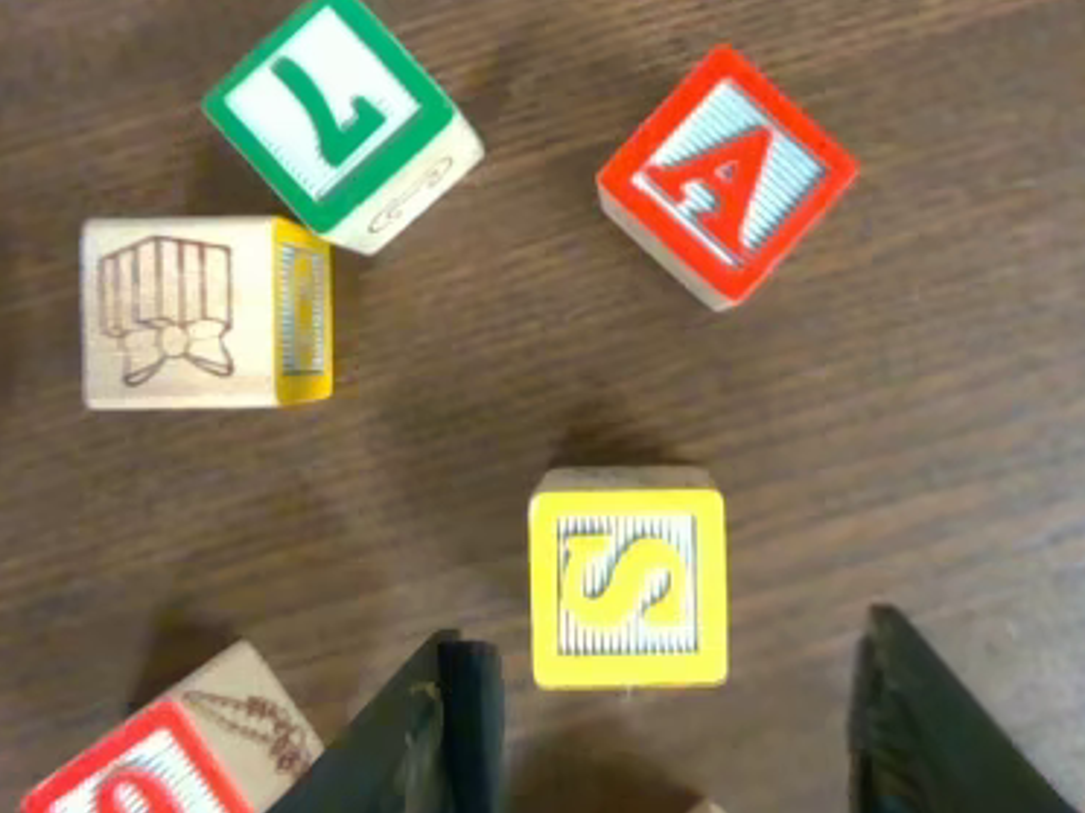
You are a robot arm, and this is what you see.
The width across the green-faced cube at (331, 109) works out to 37 millimeters.
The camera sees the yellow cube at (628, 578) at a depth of 148 millimeters.
